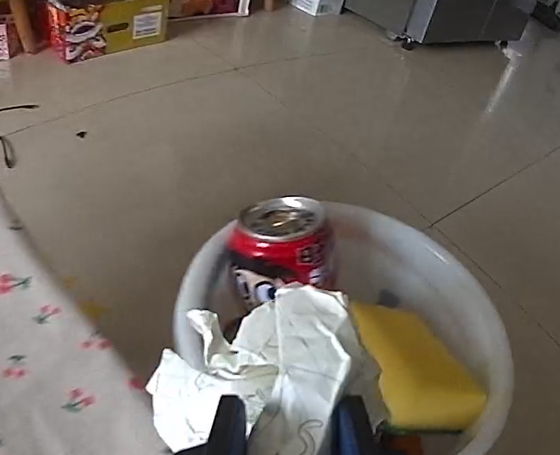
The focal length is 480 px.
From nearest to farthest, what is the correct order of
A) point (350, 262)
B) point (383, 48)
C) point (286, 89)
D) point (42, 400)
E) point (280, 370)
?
1. point (280, 370)
2. point (42, 400)
3. point (350, 262)
4. point (286, 89)
5. point (383, 48)

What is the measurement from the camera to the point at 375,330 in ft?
0.84

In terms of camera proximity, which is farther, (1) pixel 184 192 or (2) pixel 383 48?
(2) pixel 383 48

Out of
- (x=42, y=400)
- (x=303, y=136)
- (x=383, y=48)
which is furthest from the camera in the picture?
(x=383, y=48)

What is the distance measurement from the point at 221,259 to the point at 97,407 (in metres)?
0.11

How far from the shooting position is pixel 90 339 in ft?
0.63

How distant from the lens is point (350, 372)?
4.68 inches

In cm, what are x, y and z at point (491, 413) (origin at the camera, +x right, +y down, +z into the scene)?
(10.8, 9.2, 21.1)

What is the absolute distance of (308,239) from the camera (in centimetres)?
23.6

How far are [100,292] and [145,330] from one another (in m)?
0.08

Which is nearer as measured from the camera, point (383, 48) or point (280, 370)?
point (280, 370)

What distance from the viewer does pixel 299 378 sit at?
117 millimetres

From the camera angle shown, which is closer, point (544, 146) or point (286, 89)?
point (286, 89)

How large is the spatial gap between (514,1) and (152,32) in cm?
137.6

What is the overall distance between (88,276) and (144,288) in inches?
3.12

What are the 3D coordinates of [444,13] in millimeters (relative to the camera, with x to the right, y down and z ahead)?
(509, -694, 1335)

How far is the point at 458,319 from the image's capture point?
0.923ft

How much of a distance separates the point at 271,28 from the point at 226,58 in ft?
0.91

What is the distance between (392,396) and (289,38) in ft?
4.03

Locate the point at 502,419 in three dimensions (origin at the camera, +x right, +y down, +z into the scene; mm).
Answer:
(114, 95, 208)

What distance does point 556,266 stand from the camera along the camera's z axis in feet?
2.62

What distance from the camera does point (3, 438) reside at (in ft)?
0.49

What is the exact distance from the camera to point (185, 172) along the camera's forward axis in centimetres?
77.1
